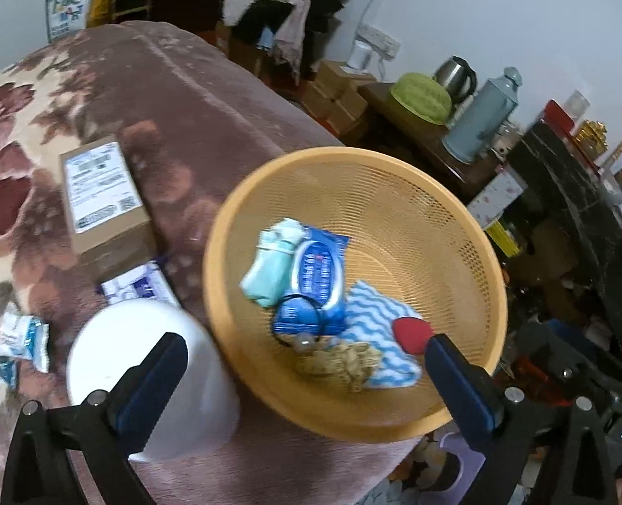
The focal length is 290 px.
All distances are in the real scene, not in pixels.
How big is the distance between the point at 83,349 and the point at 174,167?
0.30 m

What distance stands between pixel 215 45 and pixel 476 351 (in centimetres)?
232.7

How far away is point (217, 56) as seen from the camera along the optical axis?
562 mm

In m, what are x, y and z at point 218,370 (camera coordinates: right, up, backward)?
(-0.051, -0.065, -0.143)

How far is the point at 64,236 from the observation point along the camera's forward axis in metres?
0.27

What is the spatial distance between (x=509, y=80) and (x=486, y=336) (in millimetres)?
777

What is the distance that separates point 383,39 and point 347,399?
155.3cm

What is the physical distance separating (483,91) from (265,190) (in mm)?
791

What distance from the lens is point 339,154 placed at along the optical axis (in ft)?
0.96

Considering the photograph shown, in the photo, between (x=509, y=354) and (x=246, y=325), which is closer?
(x=246, y=325)

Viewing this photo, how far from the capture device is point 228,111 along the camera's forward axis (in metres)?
0.42

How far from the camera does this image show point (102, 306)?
0.822ft

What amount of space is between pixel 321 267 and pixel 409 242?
0.398 ft

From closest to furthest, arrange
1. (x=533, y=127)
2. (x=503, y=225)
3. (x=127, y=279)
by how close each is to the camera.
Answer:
1. (x=127, y=279)
2. (x=533, y=127)
3. (x=503, y=225)

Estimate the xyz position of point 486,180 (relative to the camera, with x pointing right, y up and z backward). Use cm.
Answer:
(59.4, 24.3, -81.7)

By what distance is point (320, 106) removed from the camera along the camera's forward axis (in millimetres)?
1377

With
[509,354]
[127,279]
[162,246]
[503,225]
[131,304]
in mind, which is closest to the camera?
[131,304]

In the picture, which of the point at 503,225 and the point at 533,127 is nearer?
the point at 533,127

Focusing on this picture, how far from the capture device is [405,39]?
3.492 feet

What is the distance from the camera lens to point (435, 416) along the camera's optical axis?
170 millimetres

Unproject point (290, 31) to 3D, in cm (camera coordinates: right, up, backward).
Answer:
(-9.6, 106.6, -107.8)

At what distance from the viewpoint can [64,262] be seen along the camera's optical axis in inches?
9.98
